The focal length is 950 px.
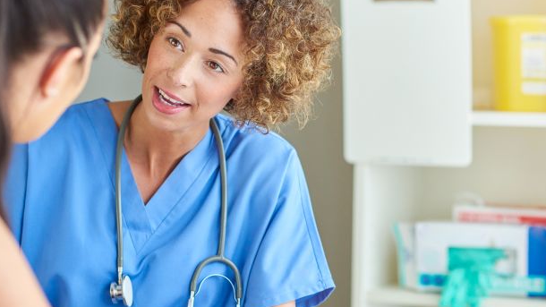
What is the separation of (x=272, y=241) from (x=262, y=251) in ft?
0.08

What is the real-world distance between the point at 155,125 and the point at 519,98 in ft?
3.15

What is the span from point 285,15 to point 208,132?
24 centimetres

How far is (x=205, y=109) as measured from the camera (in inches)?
60.1

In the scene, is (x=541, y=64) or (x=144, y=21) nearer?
(x=144, y=21)

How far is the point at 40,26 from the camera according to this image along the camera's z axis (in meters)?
0.82

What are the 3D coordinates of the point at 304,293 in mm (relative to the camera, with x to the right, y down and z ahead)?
(51, 225, 1531)

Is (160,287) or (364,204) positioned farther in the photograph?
(364,204)

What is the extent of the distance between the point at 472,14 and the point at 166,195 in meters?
1.17

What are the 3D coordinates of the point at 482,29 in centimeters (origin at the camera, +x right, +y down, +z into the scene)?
(53, -32, 240)

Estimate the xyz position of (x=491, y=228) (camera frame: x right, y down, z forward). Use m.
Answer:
(0.50, 0.17, 2.16)

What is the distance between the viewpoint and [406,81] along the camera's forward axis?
209 centimetres

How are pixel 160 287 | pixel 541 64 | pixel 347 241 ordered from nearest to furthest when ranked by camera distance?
pixel 160 287 → pixel 541 64 → pixel 347 241

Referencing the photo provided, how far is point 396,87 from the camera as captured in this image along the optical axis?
2.10m

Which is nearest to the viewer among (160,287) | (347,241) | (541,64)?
(160,287)

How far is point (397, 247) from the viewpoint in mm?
2271

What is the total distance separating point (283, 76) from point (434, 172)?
102cm

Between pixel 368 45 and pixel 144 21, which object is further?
pixel 368 45

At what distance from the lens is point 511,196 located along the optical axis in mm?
2445

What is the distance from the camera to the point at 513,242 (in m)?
2.14

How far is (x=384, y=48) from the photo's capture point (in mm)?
2096

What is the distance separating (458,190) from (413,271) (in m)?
0.36

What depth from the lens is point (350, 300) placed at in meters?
2.65
